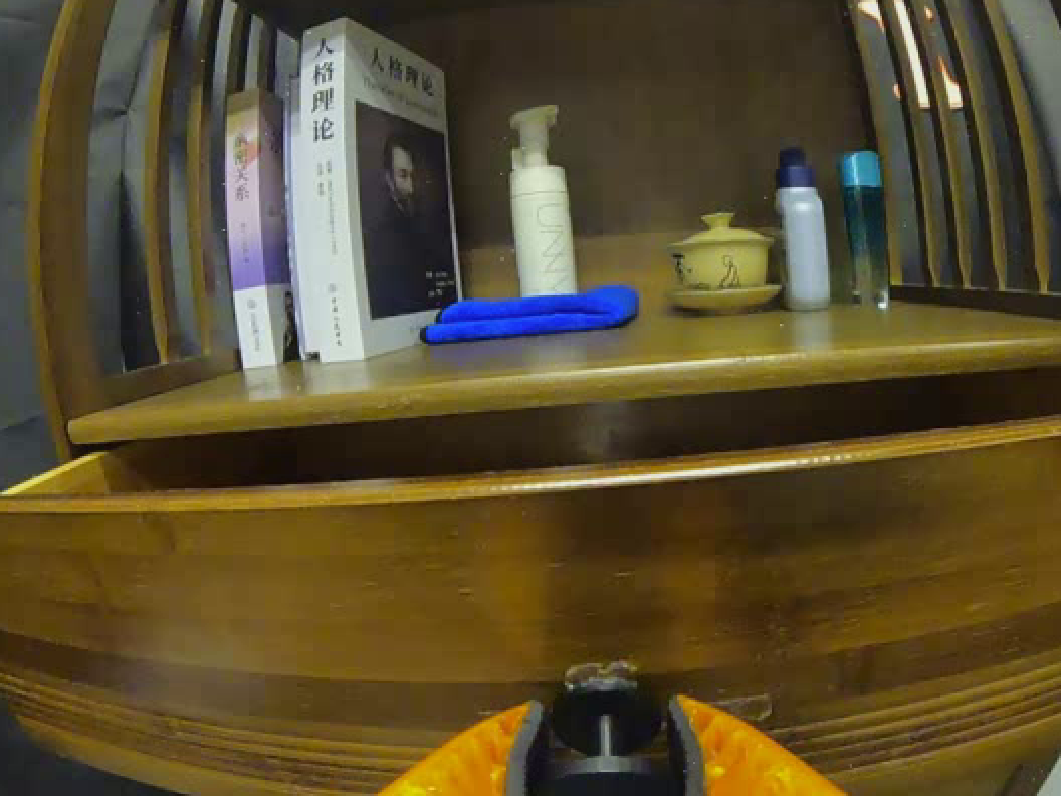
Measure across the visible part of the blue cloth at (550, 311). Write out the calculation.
True size ≈ 14.2 cm
Endpoints: (430, 324), (638, 303)
Apparent size = sqrt((638 - 430)^2 + (324 - 303)^2) = 209 px
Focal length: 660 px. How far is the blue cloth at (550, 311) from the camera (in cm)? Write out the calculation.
Distance = focal length * true size / apparent size = 660 * 14.2 / 209 = 44.8 cm
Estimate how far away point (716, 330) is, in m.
0.354
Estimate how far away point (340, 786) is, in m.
0.158
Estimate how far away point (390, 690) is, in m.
0.155
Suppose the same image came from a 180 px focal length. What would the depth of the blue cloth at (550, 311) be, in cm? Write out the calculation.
Distance = focal length * true size / apparent size = 180 * 14.2 / 209 = 12.2 cm
